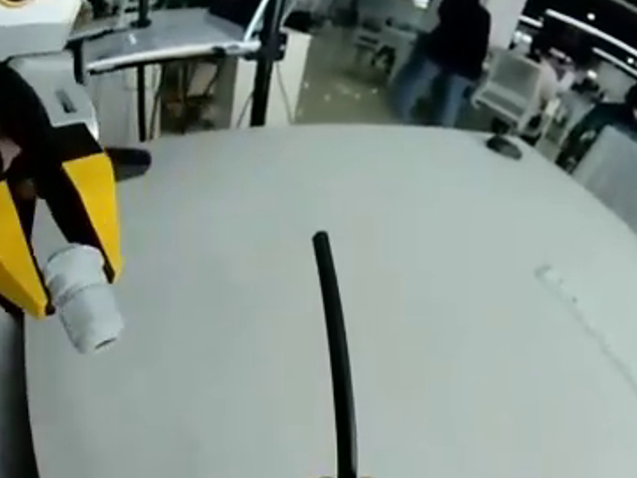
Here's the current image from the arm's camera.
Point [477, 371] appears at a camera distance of 11.7 in.
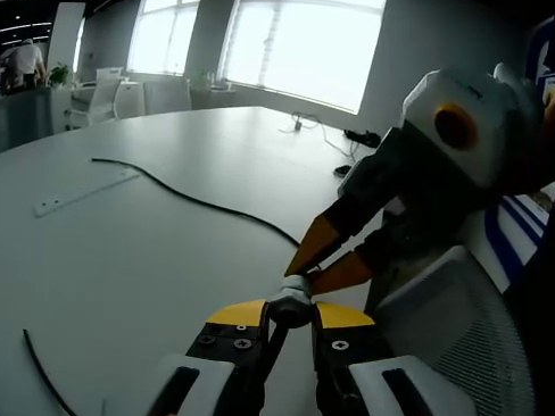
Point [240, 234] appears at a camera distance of 17.1 in.
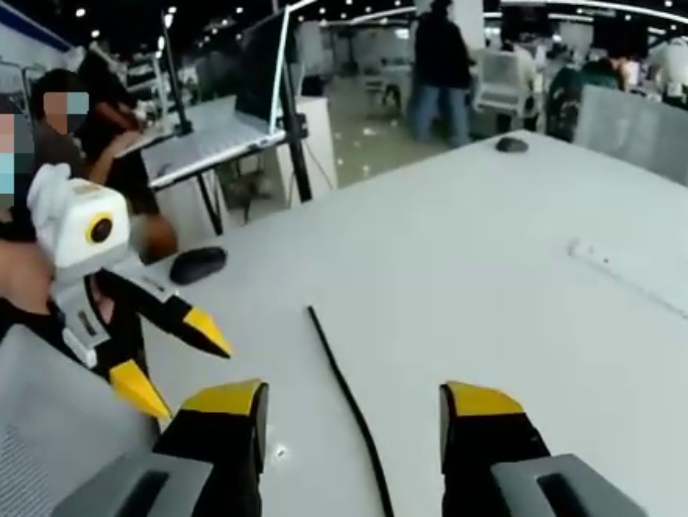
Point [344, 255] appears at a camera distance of 19.6 in.
